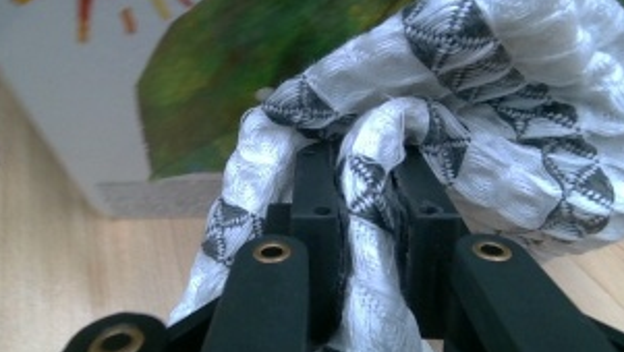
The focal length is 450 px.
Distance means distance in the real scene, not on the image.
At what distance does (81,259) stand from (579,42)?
15.2 cm

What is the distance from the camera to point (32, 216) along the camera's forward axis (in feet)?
0.52

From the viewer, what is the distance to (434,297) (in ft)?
0.26

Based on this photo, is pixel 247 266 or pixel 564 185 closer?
pixel 247 266

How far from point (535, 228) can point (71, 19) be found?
0.379ft

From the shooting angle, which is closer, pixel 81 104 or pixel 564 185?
pixel 564 185

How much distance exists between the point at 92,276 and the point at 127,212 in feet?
0.08

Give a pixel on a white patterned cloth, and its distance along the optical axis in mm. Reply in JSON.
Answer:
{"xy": [502, 85], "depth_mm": 90}

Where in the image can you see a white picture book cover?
(222, 13)

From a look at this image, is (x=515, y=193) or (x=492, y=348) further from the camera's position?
(x=515, y=193)

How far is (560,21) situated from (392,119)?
0.03m

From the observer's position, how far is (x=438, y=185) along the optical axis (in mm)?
85

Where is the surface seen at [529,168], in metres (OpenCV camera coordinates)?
(0.046, -0.002, 0.094)

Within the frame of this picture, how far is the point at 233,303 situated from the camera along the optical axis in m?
0.06

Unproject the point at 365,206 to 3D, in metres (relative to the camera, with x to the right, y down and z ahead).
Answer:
(0.010, 0.006, 0.085)

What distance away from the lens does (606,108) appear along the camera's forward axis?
0.289ft

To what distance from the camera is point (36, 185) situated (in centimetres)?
16.3

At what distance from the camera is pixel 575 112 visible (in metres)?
0.09

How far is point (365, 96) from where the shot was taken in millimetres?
94
